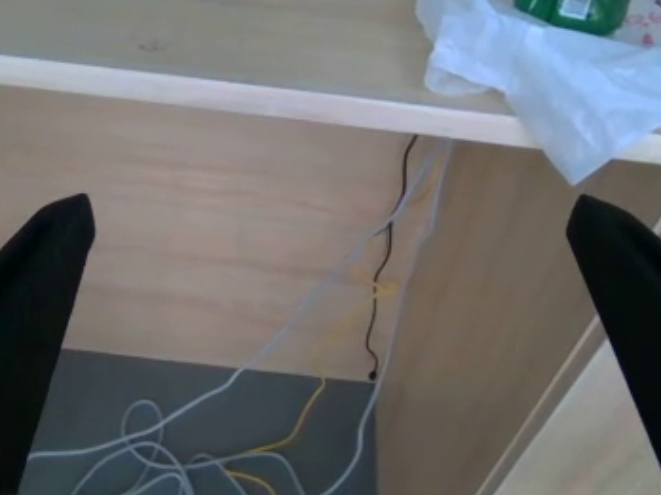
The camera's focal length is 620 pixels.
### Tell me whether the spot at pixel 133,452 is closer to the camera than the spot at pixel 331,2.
No

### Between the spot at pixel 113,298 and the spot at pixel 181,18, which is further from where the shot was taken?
The spot at pixel 113,298

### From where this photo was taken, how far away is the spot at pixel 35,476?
Approx. 1052 mm

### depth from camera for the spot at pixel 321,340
Approx. 1156 mm

